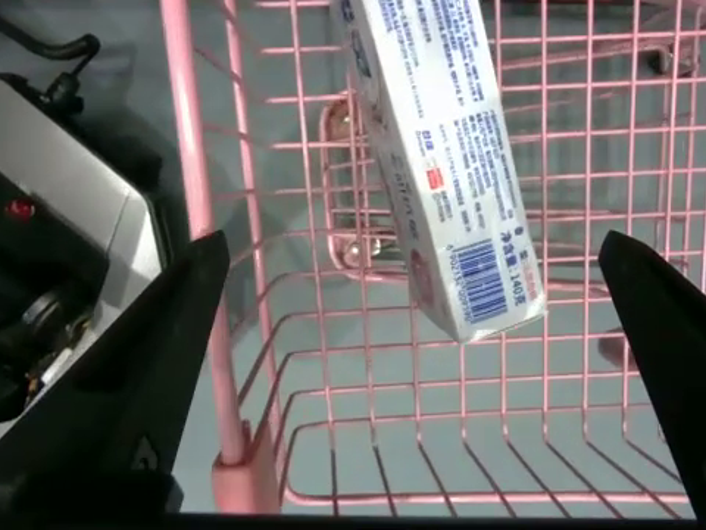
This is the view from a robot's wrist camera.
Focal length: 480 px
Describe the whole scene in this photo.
A white carton with blue printing and a barcode is seen at a pink wire basket, viewed from above. Two dark gripper fingers reach in from the left and right edges. Part of a silver and black device is visible at the left, over a grey floor.
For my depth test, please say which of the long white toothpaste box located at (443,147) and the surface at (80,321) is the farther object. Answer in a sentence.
In terms of distance to the camera, between the long white toothpaste box located at (443,147) and the surface at (80,321) the larger belongs to the surface at (80,321).
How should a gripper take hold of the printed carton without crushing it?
Gently, across its narrow sides
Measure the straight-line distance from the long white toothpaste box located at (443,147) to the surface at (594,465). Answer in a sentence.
Measured in 3D, the distance from the long white toothpaste box located at (443,147) to the surface at (594,465) is 95.7 centimetres.
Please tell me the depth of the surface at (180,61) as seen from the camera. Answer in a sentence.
Looking through the camera, the surface at (180,61) is about 13.2 centimetres away.
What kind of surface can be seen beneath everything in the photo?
A plain grey floor
